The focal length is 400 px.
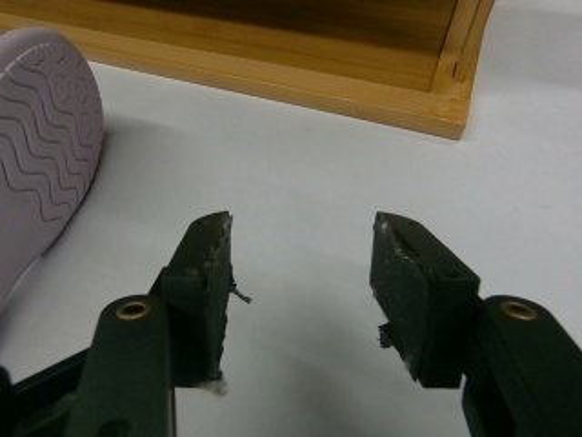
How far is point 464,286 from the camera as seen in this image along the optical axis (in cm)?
7.1

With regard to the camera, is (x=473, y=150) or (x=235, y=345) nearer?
(x=235, y=345)

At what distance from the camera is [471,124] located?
203mm

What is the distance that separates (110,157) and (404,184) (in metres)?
0.142

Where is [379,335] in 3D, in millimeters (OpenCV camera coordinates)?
(29, 39, 133)

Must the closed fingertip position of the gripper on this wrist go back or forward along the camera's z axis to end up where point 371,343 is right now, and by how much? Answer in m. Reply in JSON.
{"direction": "forward", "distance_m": 0.023}

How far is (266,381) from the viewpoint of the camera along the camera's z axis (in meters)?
0.127

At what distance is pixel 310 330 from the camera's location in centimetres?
13.8

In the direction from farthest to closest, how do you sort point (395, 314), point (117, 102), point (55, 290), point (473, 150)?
point (117, 102) > point (473, 150) > point (55, 290) > point (395, 314)

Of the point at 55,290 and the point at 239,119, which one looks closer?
the point at 55,290

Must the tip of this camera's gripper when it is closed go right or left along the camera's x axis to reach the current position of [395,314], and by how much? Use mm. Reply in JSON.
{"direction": "right", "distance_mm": 20}

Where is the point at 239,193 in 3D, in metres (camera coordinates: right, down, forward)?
(-0.023, -0.011, 0.177)

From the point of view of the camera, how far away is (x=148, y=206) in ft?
0.567

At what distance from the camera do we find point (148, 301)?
7.0 cm

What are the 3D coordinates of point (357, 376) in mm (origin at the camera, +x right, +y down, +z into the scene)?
(21, 51, 129)

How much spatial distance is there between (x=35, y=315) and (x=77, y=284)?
18 mm

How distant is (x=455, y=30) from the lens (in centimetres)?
24.3

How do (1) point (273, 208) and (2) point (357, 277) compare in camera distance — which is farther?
(1) point (273, 208)

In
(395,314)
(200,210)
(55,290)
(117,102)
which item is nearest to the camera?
(395,314)

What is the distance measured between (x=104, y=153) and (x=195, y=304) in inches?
6.02

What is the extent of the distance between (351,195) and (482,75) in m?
0.121

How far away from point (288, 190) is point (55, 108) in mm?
99

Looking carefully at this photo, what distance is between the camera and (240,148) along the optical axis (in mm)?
195

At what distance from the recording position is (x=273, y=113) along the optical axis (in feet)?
0.694

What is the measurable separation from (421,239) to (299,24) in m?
0.221

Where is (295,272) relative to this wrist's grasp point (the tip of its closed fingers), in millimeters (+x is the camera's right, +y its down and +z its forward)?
(-1, 14, 40)

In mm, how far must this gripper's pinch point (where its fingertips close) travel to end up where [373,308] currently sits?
48
